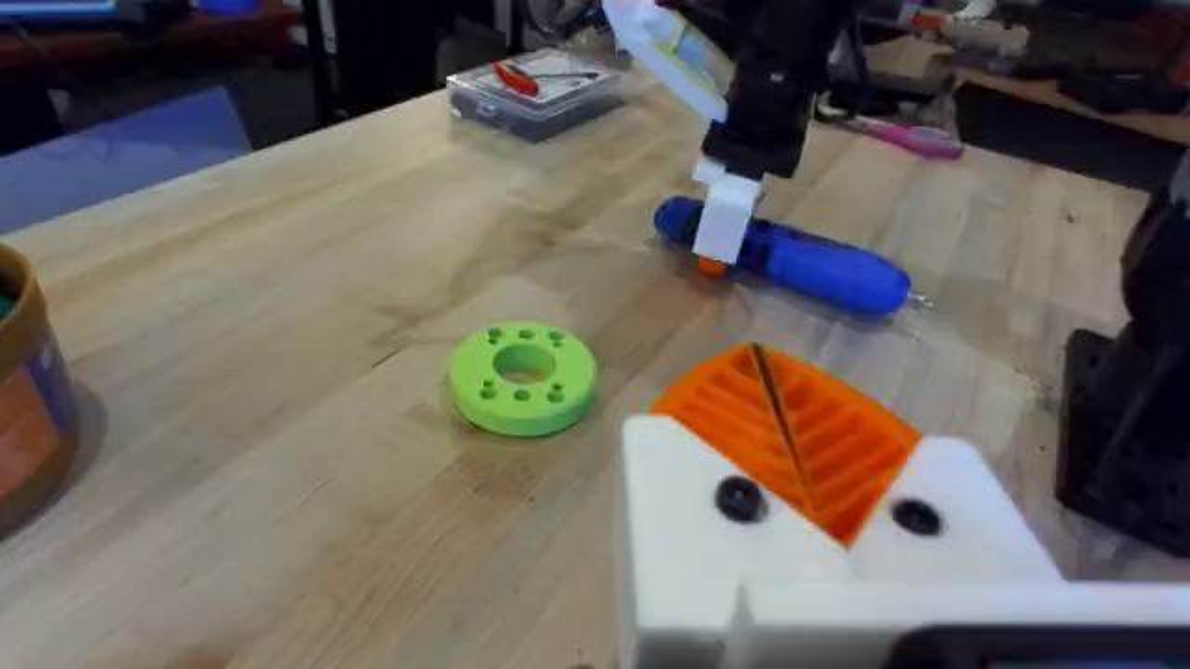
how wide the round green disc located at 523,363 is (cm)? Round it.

Maybe 9 centimeters.

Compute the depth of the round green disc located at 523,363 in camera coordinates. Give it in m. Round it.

Approximately 0.43 meters.

